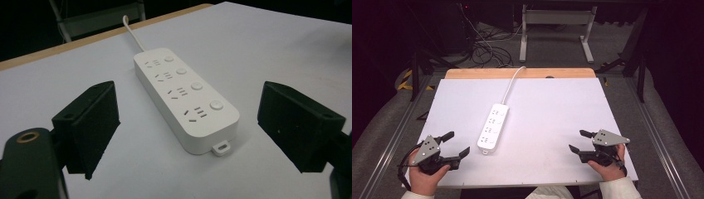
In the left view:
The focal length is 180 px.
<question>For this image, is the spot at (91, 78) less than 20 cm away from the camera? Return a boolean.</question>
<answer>false</answer>
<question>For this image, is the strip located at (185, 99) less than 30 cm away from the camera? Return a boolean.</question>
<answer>true</answer>
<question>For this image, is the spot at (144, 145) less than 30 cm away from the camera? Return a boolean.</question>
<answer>true</answer>
